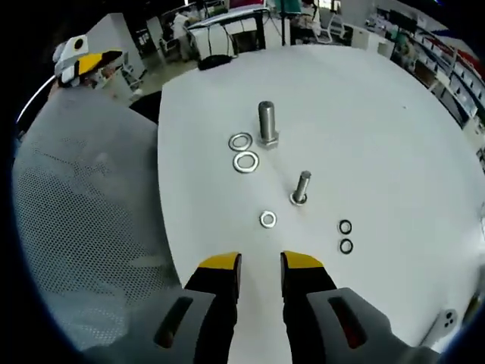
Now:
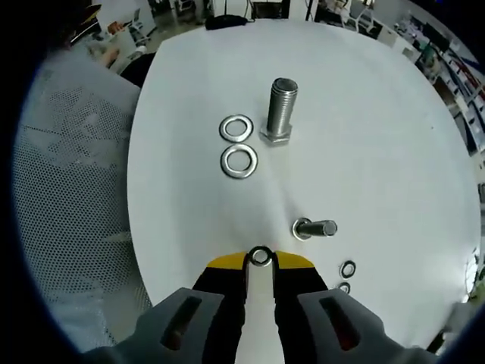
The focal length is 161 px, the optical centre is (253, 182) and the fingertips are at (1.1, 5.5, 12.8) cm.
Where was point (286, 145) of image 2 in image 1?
[277, 146]
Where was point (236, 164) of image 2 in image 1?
[244, 164]
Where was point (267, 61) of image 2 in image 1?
[254, 90]
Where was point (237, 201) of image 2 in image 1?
[249, 188]
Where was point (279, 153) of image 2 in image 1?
[274, 152]
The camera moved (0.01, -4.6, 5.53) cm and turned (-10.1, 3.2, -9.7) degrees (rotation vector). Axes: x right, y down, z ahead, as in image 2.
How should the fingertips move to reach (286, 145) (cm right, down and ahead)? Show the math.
In image 1: (277, 146)
Lens distortion: small
Without the rotation = (277, 146) rotated by (10.1, -3.2, 9.7) degrees = (277, 119)
Disparity in y = 119 − 145 = -26 px
Pixels from centre = 119 − 182 = -63 px
Depth = (focal length × move down − pixels from centre × move ahead) ÷ disparity = (161 × (-4.6) − (-63) × 5.53) ÷ (-26) = (-740.6 − (-348.39)) ÷ (-26) = -392.21 ÷ (-26) = 15.1 cm
Right of the camera ≈ 3.2 cm
Down from the camera ≈ -3.6 cm
From the fingertips = (right, down, depth) − fingertips = (3.2, -3.6, 15.1) − (1.1, 5.5, 12.8) = (2.1, -9.1, 2.3) cm
Between the fingers? no
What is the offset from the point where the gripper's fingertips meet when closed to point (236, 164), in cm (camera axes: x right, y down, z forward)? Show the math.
In image 1: (244, 164)
Lens distortion: small
Without the rotation = (244, 164) rotated by (10.1, -3.2, 9.7) degrees = (240, 132)
Disparity in y = 132 − 164 = -32 px
Pixels from centre = 132 − 182 = -50 px
Depth = (focal length × move down − pixels from centre × move ahead) ÷ disparity = (161 × (-4.6) − (-50) × 5.53) ÷ (-32) = (-740.6 − (-276.5)) ÷ (-32) = -464.1 ÷ (-32) = 14.5 cm
Right of the camera = (x − centre x) × depth ÷ focal length = (236 − 253) × 14.5 ÷ 161 = -1.5 cm
Down from the camera = (y − centre y) × depth ÷ focal length = (164 − 182) × 14.5 ÷ 161 = -1.6 cm
From the fingertips = (right, down, depth) − fingertips = (-1.5, -1.6, 14.5) − (1.1, 5.5, 12.8) = (-2.6, -7.1, 1.7) cm
Between the fingers? no
